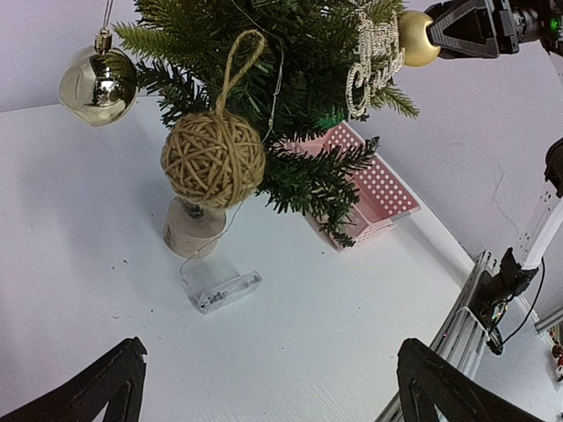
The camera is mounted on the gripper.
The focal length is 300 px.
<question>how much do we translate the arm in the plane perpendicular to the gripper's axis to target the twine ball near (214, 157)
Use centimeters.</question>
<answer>Left by 2.7 centimeters, up by 4.9 centimeters</answer>
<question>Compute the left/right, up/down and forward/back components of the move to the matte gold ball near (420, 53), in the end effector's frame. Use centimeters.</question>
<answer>Right by 13.5 centimeters, up by 11.7 centimeters, forward by 20.6 centimeters</answer>
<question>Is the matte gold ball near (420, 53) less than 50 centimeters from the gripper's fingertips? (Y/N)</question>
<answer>Y</answer>
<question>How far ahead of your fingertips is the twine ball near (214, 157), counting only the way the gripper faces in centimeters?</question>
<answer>Around 7.2 centimeters</answer>
